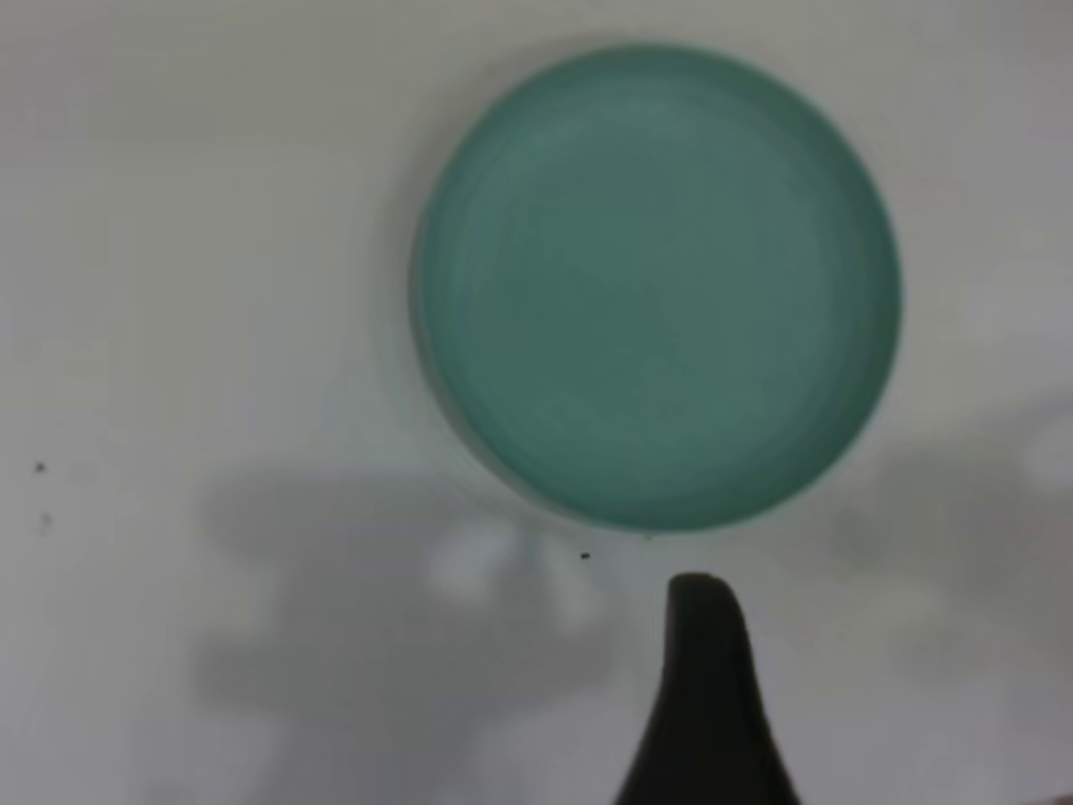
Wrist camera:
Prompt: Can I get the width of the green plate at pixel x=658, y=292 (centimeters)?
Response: 20.7 centimeters.

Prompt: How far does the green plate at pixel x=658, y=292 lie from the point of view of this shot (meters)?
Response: 0.434 meters.

